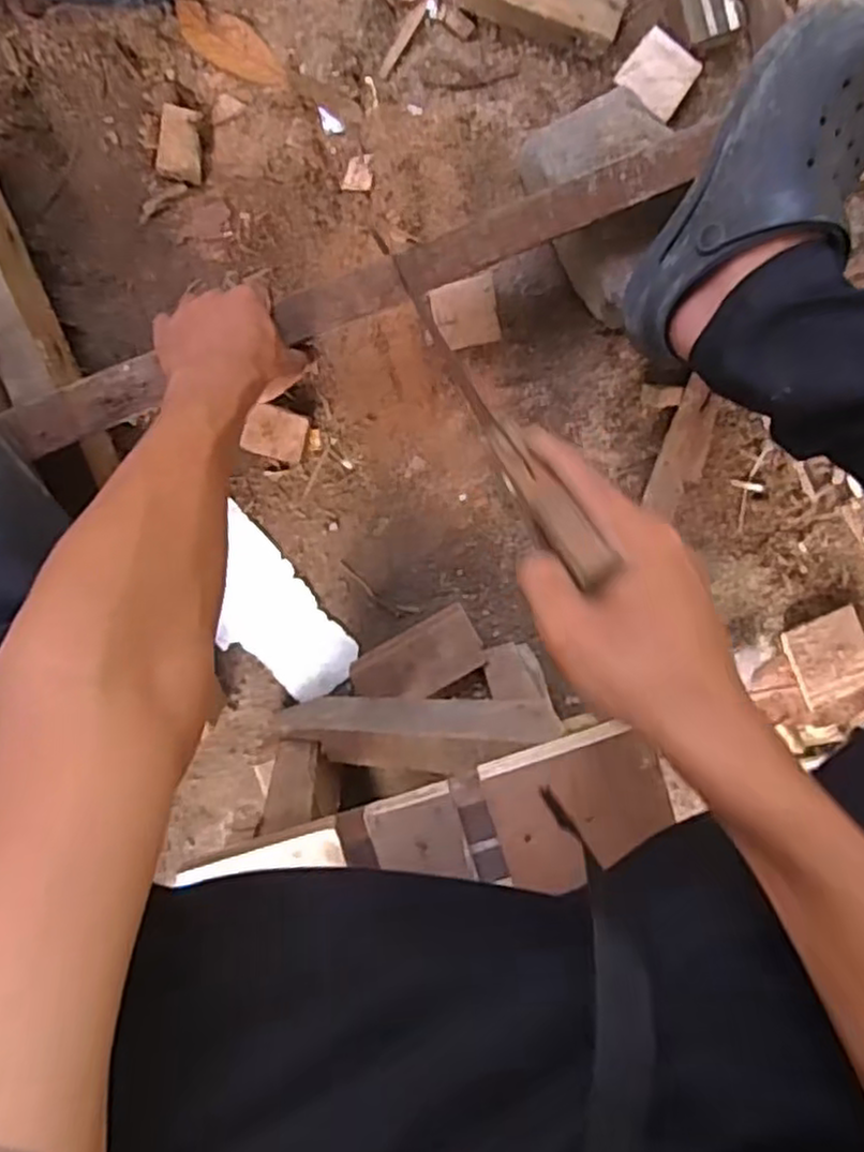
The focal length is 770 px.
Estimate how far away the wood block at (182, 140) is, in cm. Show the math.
Opposite edges: (179, 105), (179, 183)
True size ≈ 6.6 cm
Size in pixels = 183 − 105 = 78 px
Distance = focal length × true size ÷ size in pixels = 770 × 6.6 ÷ 78 = 65.2 cm
